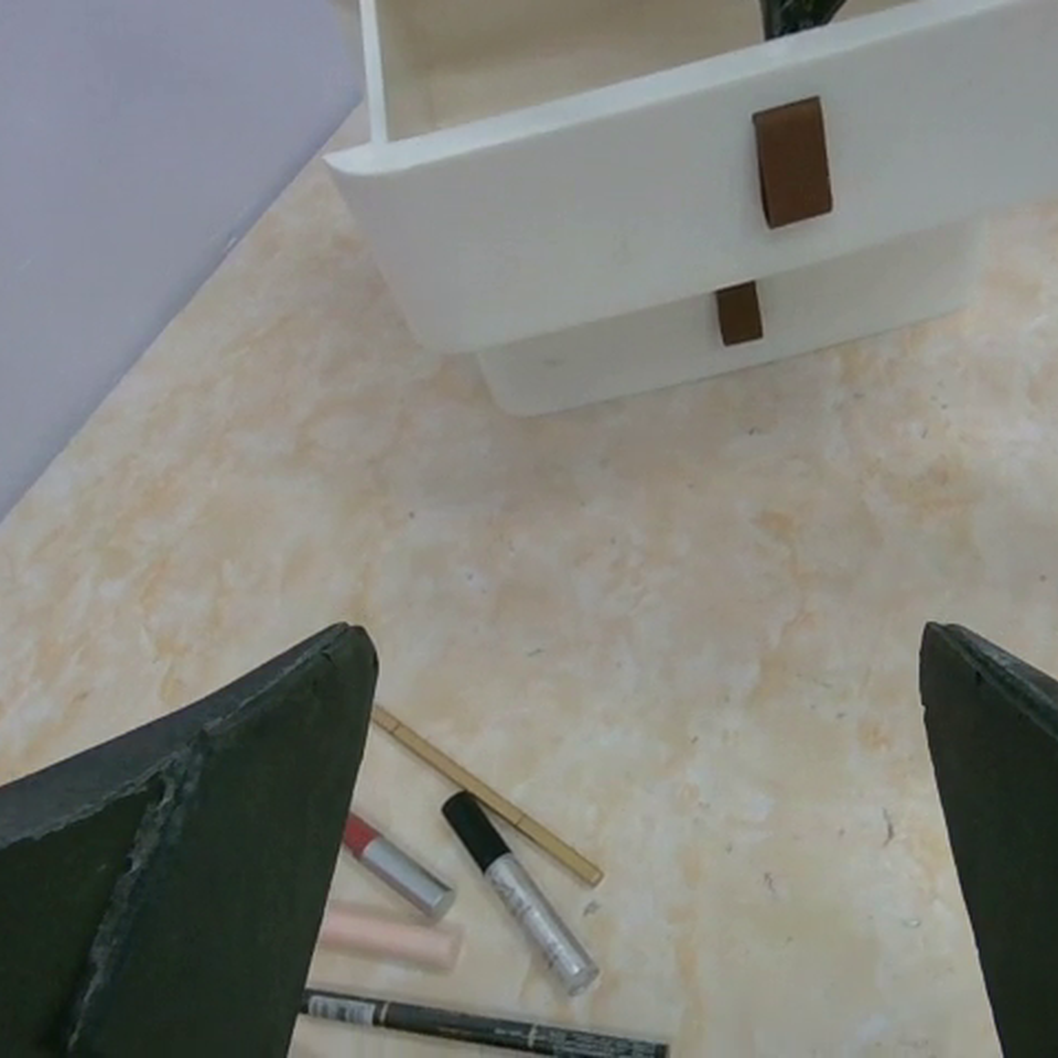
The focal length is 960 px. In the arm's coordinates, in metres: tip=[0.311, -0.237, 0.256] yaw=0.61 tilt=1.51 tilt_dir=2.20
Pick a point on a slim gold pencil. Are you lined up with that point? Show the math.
Slim gold pencil: pixel (554, 843)
Spot straight below the gripper: (790, 980)
Offset right in the picture ~ -0.087 m
Offset up in the picture ~ 0.051 m
Picture right, in the arm's axes = (cos(yaw), sin(yaw)) = (cos(0.61), sin(0.61)) = (0.820, 0.573)
Picture up, in the arm's axes = (-sin(yaw), cos(yaw)) = (-0.573, 0.820)
Move = offset right * picture right + offset up * picture up = -0.087 * (0.820, 0.573) + 0.051 * (-0.573, 0.820) = (-0.101, -0.008) m
New position = tip + move = (0.311, -0.237) + (-0.101, -0.008) = (0.210, -0.245) m
Distance to move = sqrt((-0.101)**2 + (-0.008)**2) = 0.101 m
Lined up (within 0.02 m)? 0.101 >= 0.02, so no
